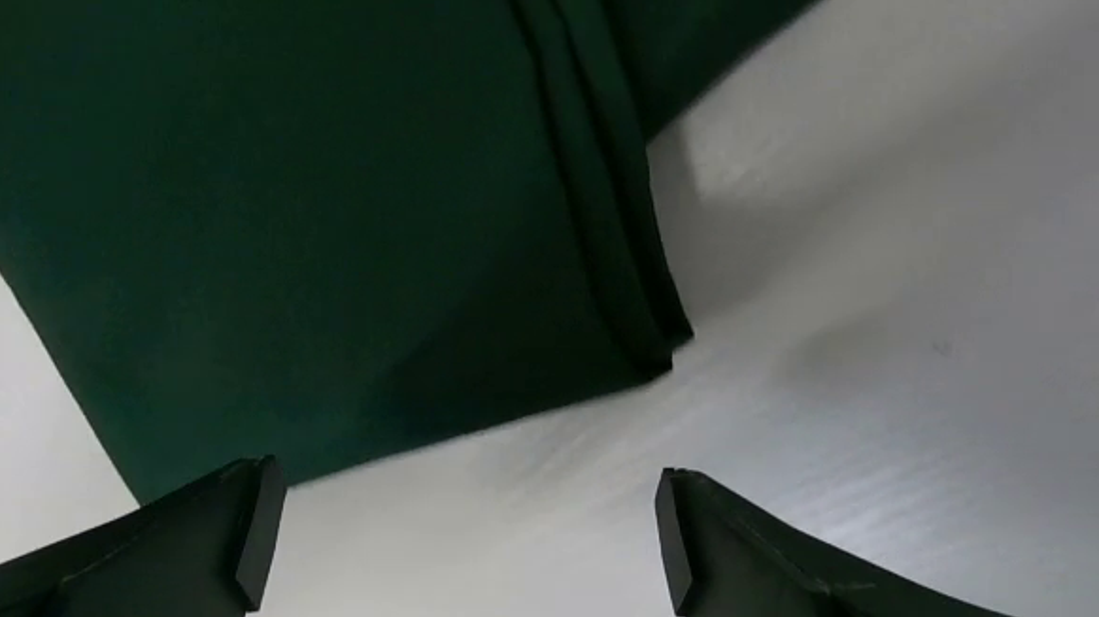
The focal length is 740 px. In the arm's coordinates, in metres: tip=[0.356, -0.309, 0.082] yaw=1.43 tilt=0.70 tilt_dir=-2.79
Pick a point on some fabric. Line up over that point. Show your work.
Fabric: at (308, 199)
Going straight down, the gripper lands at: (561, 399)
Error right in the image ≈ -0.063 m
Error up in the image ≈ 0.055 m
Image right, in the arm's axes = (cos(yaw), sin(yaw)) = (cos(1.43), sin(1.43)) = (0.140, 0.990)
Image up, in the arm's axes = (-sin(yaw), cos(yaw)) = (-0.990, 0.140)
Move = error right × image right + error up × image up = -0.063 × (0.140, 0.990) + 0.055 × (-0.990, 0.140) = (-0.063, -0.055) m
New position = tip + move = (0.356, -0.309) + (-0.063, -0.055) = (0.293, -0.364) m
Length of the move = √((-0.063)² + (-0.055)²) = 0.084 m
Lined up to begin with (within 0.02 m)? 0.084 ≥ 0.02, so no
